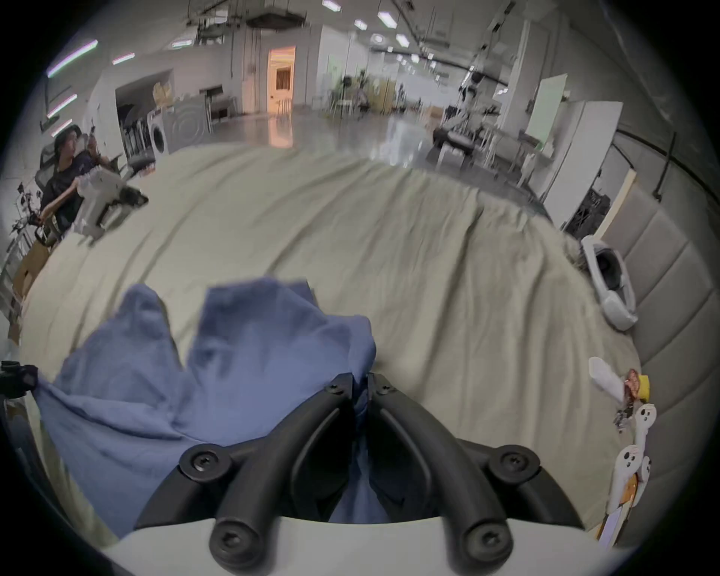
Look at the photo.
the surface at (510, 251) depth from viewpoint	34cm
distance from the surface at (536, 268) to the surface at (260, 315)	46cm
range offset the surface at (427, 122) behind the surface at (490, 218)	394cm
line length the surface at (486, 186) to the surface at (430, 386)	281cm
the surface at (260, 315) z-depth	19cm
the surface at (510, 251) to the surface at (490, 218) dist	12cm
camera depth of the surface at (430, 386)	18cm
